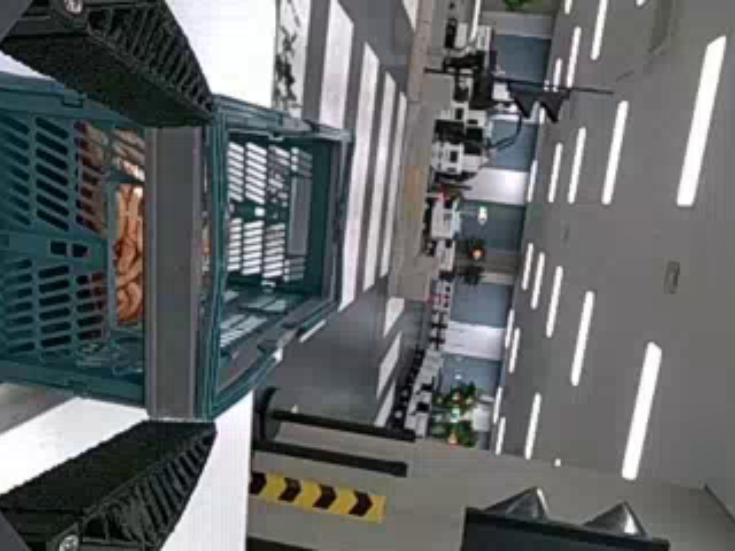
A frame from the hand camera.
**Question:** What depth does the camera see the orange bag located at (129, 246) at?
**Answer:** 0.39 m

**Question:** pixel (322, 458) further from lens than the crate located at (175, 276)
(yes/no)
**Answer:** Yes

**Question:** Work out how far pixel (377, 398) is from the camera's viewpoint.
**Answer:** 7.32 m

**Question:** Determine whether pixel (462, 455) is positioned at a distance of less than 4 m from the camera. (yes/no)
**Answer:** Yes

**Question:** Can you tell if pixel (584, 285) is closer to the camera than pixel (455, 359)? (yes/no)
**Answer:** Yes

